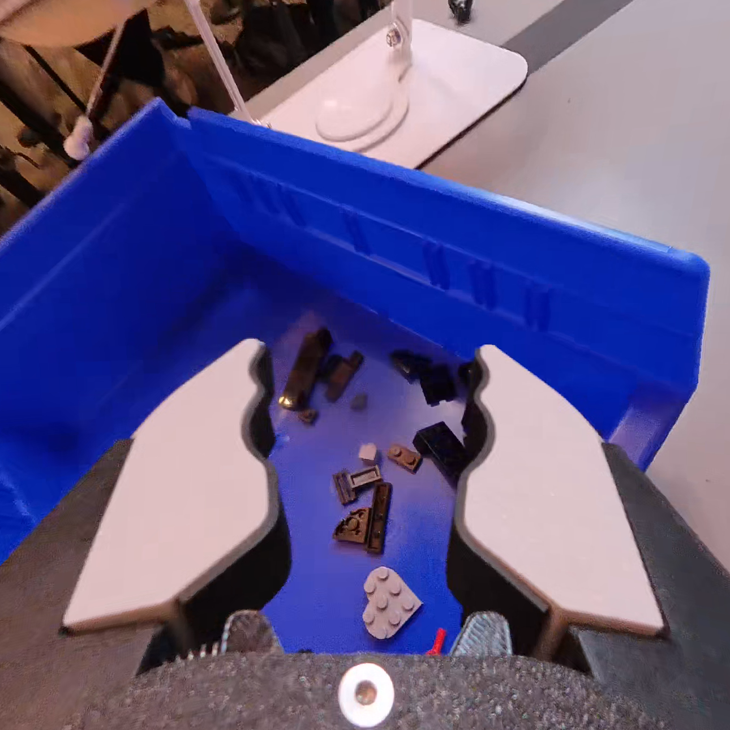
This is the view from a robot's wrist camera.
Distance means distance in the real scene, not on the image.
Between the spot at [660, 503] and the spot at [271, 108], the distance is 447 millimetres.
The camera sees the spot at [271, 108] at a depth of 419 millimetres.
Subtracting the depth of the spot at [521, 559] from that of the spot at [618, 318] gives 81 millimetres.
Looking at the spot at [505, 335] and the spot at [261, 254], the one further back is the spot at [261, 254].
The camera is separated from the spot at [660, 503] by 75 millimetres.
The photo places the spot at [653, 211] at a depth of 248 millimetres.
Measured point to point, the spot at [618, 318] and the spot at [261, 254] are 243 millimetres apart.
